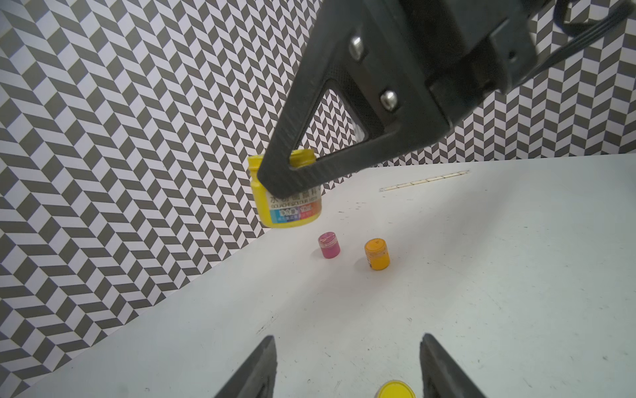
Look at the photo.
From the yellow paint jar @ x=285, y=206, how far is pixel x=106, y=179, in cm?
49.5 centimetres.

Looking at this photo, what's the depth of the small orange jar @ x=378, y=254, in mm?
324 millimetres.

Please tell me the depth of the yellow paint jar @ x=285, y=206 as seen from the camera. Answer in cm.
10.7 centimetres.

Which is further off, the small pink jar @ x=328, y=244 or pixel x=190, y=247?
Pixel x=190, y=247.

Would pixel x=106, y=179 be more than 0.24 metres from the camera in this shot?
Yes.

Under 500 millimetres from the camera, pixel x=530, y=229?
Yes.

